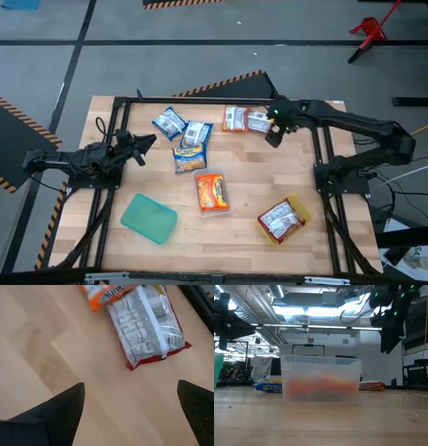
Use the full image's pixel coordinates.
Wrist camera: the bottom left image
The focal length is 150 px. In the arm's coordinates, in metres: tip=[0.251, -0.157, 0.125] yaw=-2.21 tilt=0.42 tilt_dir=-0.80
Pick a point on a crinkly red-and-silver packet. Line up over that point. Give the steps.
Crinkly red-and-silver packet: at (145, 323)
Where the gripper would land: (116, 381)
Gap right in the picture ≈ 0.043 m
Gap up in the picture ≈ 0.092 m
Picture right, in the arm's axes = (cos(yaw), sin(yaw)) = (cos(-2.21), sin(-2.21)) = (-0.597, -0.803)
Picture up, in the arm's axes = (-sin(yaw), cos(yaw)) = (0.803, -0.597)
Move = gap right * picture right + gap up * picture up = 0.043 * (-0.597, -0.803) + 0.092 * (0.803, -0.597) = (0.048, -0.089) m
Goal = tip + move = (0.251, -0.157) + (0.048, -0.089) = (0.299, -0.246) m
Distance to move = sqrt(0.048^2 + (-0.089)^2) = 0.101 m
Lined up before moving (within 0.02 m)? 0.101 >= 0.02, so no
